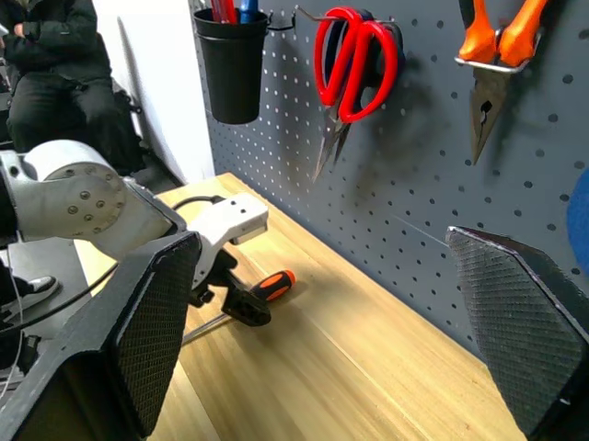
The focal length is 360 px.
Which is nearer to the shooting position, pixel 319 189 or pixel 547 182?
pixel 547 182

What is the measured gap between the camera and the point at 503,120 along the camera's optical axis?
254 mm

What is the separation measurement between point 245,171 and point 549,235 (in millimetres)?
521

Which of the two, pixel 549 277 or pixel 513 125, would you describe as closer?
pixel 549 277

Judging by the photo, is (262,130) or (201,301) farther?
(262,130)

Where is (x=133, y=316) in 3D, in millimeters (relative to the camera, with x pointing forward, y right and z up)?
(64, -27, -18)

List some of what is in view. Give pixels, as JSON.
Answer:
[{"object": "seated person", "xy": [47, 54]}]

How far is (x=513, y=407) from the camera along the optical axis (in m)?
0.08

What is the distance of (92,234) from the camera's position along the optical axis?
0.878ft

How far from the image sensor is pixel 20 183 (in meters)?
0.22

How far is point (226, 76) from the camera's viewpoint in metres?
0.41

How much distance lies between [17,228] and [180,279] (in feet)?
0.67

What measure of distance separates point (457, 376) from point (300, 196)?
31.4cm

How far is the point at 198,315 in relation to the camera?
412 mm

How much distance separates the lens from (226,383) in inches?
13.54

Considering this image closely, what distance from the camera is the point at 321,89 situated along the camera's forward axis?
0.33 m

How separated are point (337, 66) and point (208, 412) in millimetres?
322

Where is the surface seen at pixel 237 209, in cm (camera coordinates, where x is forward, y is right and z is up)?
(35.4, -4.9, 0.9)
